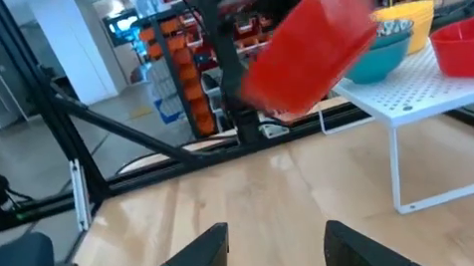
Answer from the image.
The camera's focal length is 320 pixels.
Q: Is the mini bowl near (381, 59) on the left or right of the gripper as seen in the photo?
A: Right, I think.
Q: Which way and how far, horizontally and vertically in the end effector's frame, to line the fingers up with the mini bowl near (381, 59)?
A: Shift 6.7 inches to the right and 2.2 inches up.
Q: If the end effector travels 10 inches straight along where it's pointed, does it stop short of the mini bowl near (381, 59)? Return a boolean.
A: True
